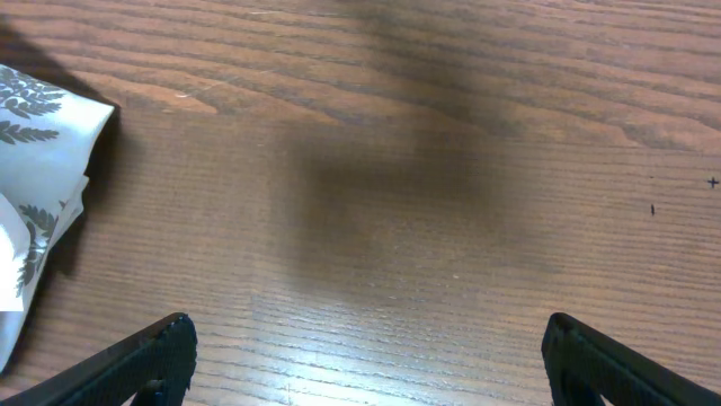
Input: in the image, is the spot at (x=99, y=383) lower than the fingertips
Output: Yes.
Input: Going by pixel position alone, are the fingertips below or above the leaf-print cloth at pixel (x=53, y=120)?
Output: In the photo, the fingertips are below the leaf-print cloth at pixel (x=53, y=120).
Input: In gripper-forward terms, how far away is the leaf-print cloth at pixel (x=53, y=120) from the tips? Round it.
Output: Roughly 5 inches ahead of the tips.
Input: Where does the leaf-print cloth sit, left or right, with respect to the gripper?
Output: Left.
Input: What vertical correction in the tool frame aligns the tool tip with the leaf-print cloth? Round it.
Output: Moving 1 inch up aligns it.
